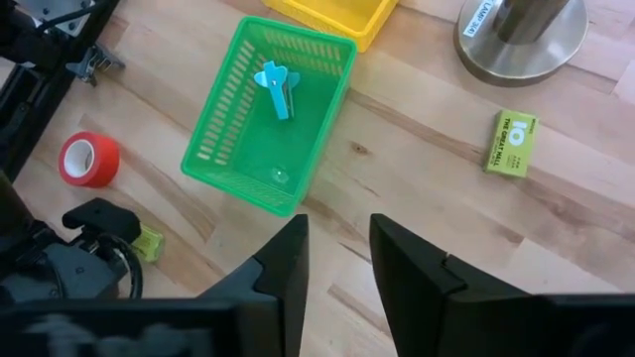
1. Compute the depth of the point at 147,192 in camera coordinates. Measure in cm. Answer in a sentence.
Looking through the camera, the point at 147,192 is about 36.1 cm away.
2. Can you tell me whether the point at 138,104 or the point at 321,307 is closer to the camera? Answer in a sentence.
Out of the point at 138,104 and the point at 321,307, closest to the camera is the point at 321,307.
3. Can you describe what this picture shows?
A dark gripper is held over a light wooden surface with a green basket containing a light-blue object, part of a yellow container, a roll of red tape, a small yellow-green box and a round metal base.
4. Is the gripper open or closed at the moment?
The gripper is open.
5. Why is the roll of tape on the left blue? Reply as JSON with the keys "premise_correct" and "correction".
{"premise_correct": false, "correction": "The roll of tape on the left is red, not blue."}
